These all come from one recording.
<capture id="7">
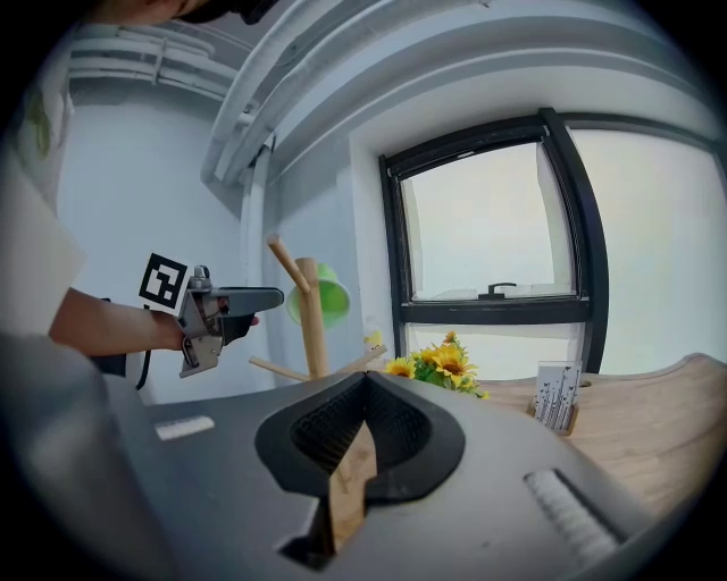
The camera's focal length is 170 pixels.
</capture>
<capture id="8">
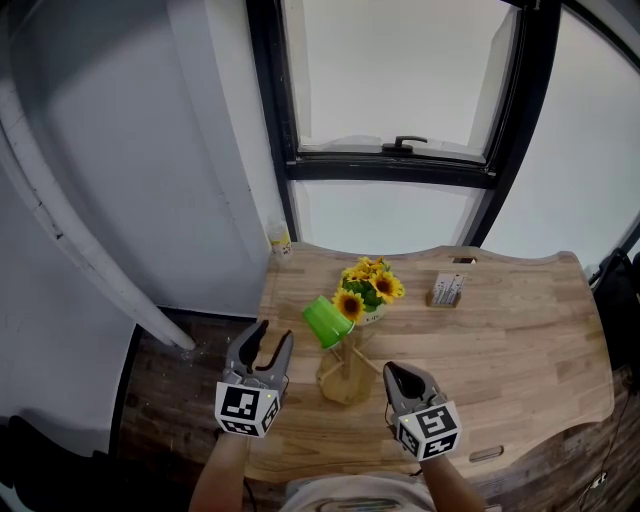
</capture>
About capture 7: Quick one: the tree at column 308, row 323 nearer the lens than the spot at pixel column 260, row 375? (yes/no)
Yes.
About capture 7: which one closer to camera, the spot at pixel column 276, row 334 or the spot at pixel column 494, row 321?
That's the spot at pixel column 494, row 321.
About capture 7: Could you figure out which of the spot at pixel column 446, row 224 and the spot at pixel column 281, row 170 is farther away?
The spot at pixel column 281, row 170 sits farther back.
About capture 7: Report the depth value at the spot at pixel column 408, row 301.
It's 33.6 in away.
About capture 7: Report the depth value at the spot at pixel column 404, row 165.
Somewhere near 30.8 in.
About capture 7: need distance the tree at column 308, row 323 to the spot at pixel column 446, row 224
Approximately 32.7 in.
